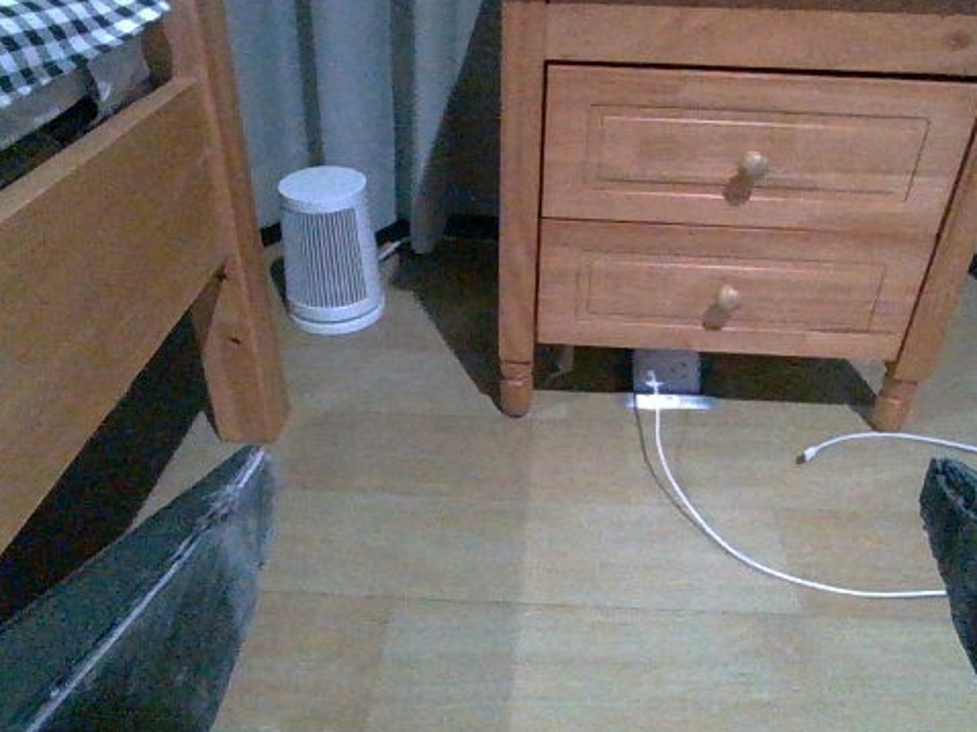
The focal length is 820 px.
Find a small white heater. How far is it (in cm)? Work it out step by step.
Location: (328, 246)
Opposite edges: (283, 258), (374, 242)
Apparent size = sqrt((374 - 283)**2 + (258 - 242)**2) = 92 px
Physical size ~ 11.6 cm
Distance from the camera = focal length * physical size / apparent size = 820 * 11.6 / 92 = 103.4 cm
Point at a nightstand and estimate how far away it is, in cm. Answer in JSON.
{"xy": [753, 156], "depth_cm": 73.8}
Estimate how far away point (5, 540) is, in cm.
45.1
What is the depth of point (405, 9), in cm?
103.8
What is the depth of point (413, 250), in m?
1.223
